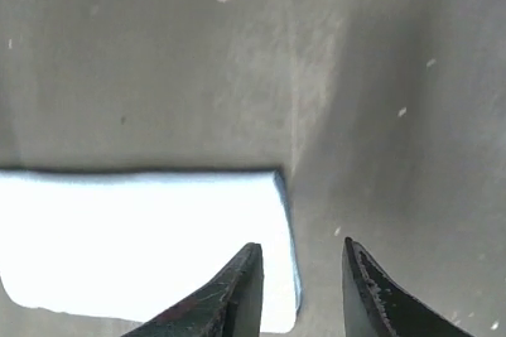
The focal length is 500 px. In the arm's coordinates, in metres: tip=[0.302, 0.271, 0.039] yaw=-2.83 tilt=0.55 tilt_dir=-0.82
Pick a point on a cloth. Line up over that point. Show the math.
Cloth: pixel (126, 231)
Going straight down, the gripper lands at: (321, 217)
Gap right in the picture ~ -0.079 m
Gap up in the picture ~ -0.016 m
Picture right, in the arm's axes = (cos(yaw), sin(yaw)) = (cos(-2.83), sin(-2.83)) = (-0.952, -0.307)
Picture up, in the arm's axes = (-sin(yaw), cos(yaw)) = (0.307, -0.952)
Move = gap right * picture right + gap up * picture up = -0.079 * (-0.952, -0.307) + (-0.016) * (0.307, -0.952) = (0.070, 0.039) m
New position = tip + move = (0.302, 0.271) + (0.070, 0.039) = (0.372, 0.310) m
Length of the move = sqrt(0.070**2 + 0.039**2) = 0.080 m
Lined up to begin with (within 0.02 m)? 0.080 >= 0.02, so no
